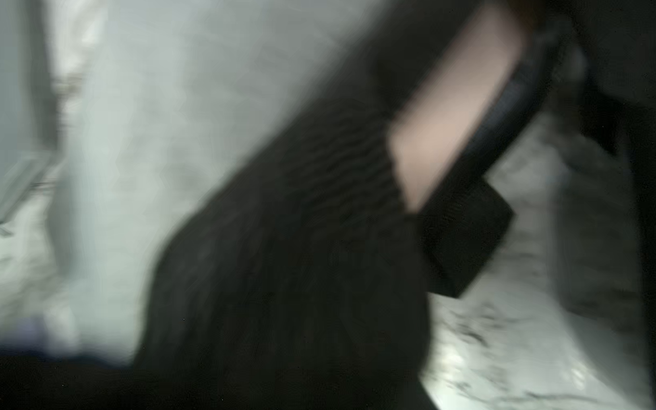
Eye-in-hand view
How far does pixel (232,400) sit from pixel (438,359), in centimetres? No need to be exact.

10 cm.

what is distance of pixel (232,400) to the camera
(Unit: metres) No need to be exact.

0.07 m.

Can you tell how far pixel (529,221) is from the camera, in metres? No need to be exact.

0.12 m.

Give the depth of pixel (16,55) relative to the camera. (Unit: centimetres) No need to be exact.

33 cm.

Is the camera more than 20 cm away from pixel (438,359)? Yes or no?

No.

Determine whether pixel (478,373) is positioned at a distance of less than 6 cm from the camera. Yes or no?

No.

